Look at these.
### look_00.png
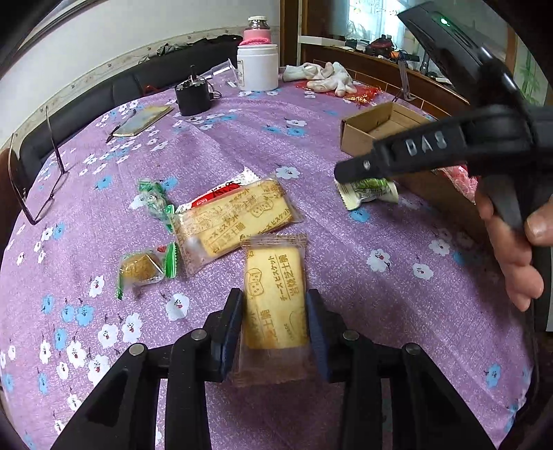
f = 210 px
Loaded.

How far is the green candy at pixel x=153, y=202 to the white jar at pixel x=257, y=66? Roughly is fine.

About 0.35 meters.

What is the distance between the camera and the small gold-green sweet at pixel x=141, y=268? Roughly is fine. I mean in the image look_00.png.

About 0.12 meters.

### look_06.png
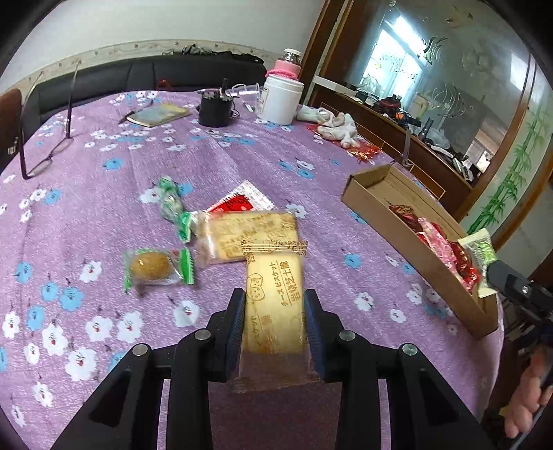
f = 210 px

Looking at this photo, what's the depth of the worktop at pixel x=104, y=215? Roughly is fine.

About 0.15 meters.

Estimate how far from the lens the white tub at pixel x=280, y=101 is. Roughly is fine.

About 0.37 meters.

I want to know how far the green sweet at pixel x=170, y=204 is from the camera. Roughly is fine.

About 0.16 meters.

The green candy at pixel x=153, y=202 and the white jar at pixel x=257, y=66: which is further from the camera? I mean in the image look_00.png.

The white jar.

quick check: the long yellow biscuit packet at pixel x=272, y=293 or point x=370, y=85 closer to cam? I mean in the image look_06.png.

The long yellow biscuit packet at pixel x=272, y=293.

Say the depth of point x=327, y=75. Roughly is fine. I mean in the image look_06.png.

About 1.14 meters.

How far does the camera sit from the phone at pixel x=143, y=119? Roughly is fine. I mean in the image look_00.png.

About 0.30 meters.

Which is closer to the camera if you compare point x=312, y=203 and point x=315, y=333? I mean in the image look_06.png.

Point x=315, y=333.

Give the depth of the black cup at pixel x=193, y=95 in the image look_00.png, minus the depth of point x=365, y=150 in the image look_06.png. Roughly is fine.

-0.17 meters.

